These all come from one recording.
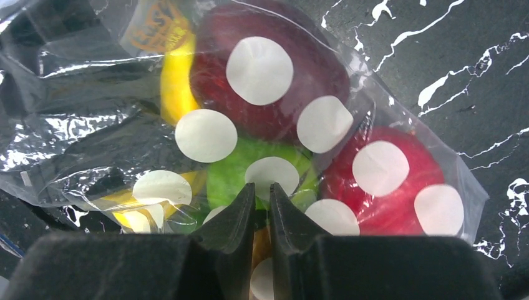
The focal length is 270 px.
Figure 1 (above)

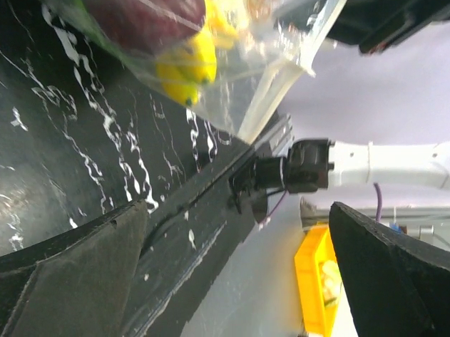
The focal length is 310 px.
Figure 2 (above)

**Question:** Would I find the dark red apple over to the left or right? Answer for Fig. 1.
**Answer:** right

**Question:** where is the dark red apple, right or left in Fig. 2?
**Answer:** left

